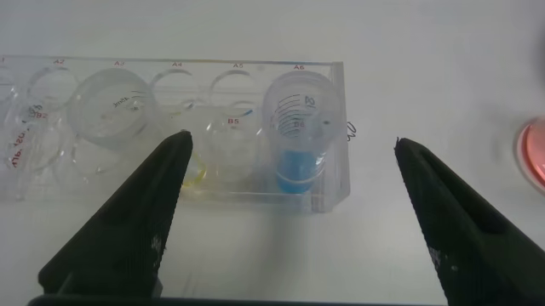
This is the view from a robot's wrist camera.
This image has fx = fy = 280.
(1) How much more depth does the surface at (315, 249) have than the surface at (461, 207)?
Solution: Approximately 4.7 in
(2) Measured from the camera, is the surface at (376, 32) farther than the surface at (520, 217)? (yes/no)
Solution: Yes
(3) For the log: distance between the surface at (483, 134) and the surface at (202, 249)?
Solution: Approximately 9.6 in
